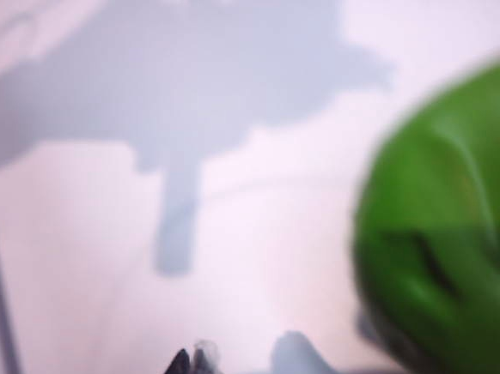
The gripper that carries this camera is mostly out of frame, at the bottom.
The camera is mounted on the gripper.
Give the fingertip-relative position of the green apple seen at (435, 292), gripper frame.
right by 4.5 centimeters, up by 3.2 centimeters, back by 1.0 centimeters
